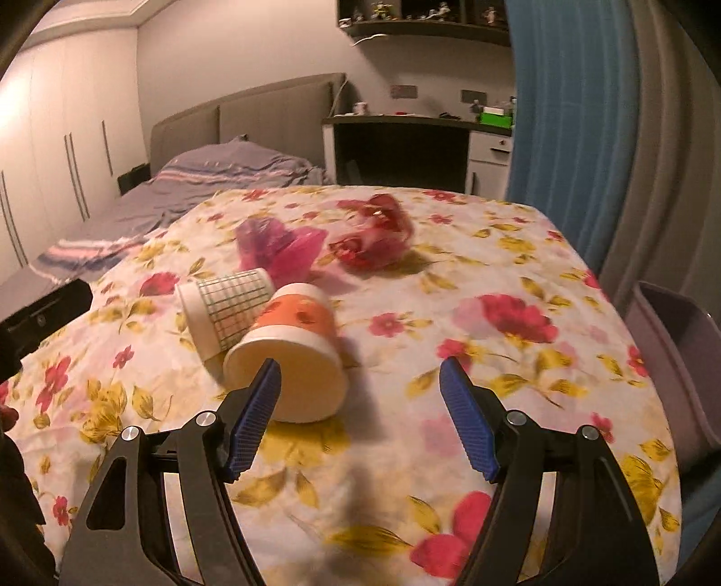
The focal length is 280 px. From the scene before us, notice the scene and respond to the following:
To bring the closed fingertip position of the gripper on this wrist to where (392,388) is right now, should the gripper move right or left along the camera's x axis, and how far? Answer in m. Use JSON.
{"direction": "right", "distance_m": 0.023}

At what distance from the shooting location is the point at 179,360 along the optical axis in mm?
208

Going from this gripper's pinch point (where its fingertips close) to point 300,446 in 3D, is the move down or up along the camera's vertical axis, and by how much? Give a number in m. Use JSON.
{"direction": "down", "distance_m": 0.058}

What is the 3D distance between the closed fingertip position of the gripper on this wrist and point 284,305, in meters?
0.07

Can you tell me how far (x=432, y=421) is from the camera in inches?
6.53

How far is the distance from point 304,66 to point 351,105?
475 millimetres

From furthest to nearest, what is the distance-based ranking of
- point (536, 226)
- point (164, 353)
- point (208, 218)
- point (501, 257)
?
point (208, 218) > point (536, 226) > point (501, 257) > point (164, 353)

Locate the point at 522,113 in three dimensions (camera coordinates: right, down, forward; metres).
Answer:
(0.684, -0.761, 0.829)

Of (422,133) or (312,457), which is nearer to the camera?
(312,457)

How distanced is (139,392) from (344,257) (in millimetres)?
248

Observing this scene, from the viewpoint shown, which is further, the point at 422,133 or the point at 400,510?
the point at 422,133

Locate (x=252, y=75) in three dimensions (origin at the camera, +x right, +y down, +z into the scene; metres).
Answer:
(-0.791, -1.627, 1.469)

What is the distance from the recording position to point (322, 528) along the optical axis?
111 mm

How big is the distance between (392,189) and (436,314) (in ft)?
1.32

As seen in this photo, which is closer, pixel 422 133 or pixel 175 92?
pixel 422 133

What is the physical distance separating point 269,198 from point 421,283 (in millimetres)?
435

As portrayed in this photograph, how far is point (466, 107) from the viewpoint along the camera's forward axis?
4.619 feet

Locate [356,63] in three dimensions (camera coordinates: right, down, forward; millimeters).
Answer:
(-15, -1523, 1360)

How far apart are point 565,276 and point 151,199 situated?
1921mm

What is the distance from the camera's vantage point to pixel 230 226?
1.485 feet

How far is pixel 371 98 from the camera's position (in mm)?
1511

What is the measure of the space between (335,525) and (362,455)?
48 mm

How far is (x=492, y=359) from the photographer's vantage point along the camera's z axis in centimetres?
20.3

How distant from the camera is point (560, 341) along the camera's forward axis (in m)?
0.21

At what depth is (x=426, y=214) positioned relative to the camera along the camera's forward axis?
0.45 metres

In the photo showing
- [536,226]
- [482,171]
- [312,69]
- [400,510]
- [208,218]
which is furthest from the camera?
[312,69]

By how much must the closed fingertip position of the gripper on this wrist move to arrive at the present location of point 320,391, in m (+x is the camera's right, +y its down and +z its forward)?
(-0.023, 0.019, 0.023)
